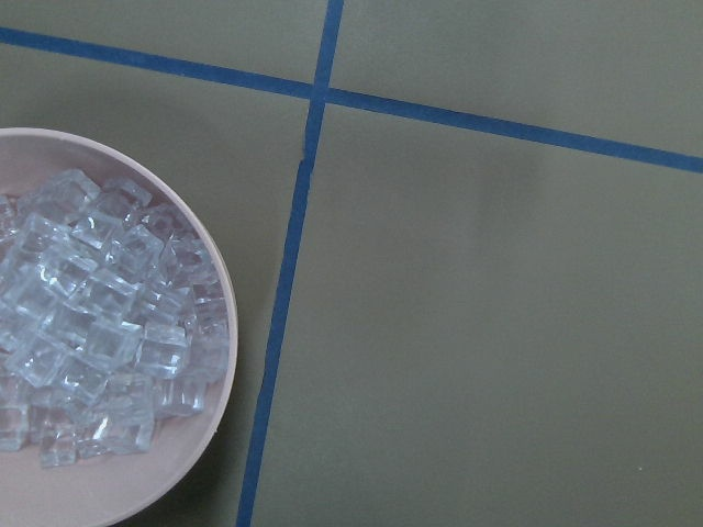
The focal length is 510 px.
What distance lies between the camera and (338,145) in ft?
1.104

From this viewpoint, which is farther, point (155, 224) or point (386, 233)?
point (386, 233)

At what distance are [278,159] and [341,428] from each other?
187 mm

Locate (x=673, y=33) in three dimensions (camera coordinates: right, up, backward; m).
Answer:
(0.214, 0.152, -0.336)

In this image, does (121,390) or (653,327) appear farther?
(653,327)

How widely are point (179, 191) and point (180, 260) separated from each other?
6.9 cm

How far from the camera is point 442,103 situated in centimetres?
33.6

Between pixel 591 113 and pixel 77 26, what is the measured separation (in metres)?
0.343

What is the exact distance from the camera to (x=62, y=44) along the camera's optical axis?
33.0 centimetres

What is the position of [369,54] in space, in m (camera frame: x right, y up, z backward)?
(0.011, 0.136, -0.333)

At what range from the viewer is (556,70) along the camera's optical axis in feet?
1.102

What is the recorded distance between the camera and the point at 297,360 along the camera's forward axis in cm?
34.5

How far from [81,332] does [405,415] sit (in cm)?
20.9

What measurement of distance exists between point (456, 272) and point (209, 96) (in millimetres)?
201

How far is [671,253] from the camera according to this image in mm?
345

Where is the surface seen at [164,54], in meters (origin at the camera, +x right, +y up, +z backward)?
(-0.123, 0.136, -0.331)

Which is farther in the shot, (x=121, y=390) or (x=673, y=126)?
(x=673, y=126)

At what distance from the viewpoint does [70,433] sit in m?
0.298

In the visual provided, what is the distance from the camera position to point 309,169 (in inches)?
13.28

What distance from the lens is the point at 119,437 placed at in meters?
0.297

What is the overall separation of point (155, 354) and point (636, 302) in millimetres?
312
